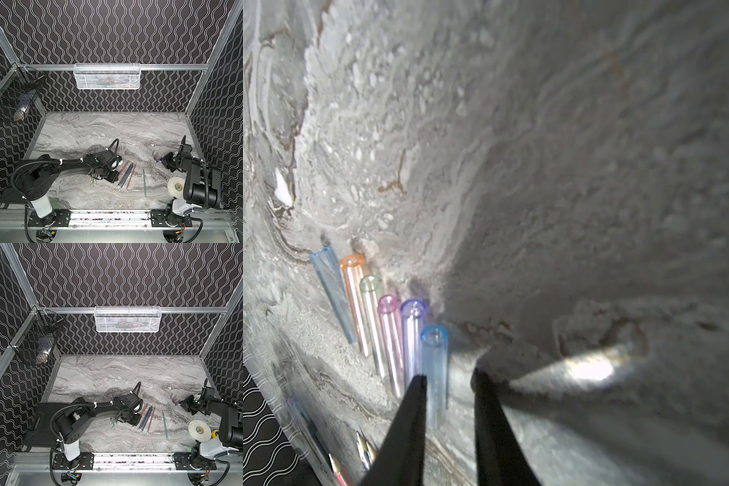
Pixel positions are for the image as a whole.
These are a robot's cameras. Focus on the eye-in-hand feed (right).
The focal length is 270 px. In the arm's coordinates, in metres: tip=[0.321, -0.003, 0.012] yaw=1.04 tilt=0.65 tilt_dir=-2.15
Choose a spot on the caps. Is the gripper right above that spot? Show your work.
Caps: at (390, 336)
Going straight down, the gripper lands at: (467, 378)
Error right in the image: about -0.035 m
Error up in the image: about 0.004 m
Image right, in the arm's axes = (cos(yaw), sin(yaw)) = (cos(1.04), sin(1.04)) = (0.506, 0.862)
Image up, in the arm's axes = (-sin(yaw), cos(yaw)) = (-0.862, 0.506)
Move = error right * image right + error up * image up = -0.035 * (0.506, 0.862) + 0.004 * (-0.862, 0.506) = (-0.021, -0.028) m
Goal = tip + move = (0.321, -0.003) + (-0.021, -0.028) = (0.300, -0.031) m
Distance to move = sqrt((-0.021)^2 + (-0.028)^2) = 0.035 m
Lined up (within 0.02 m)? 0.035 >= 0.02, so no
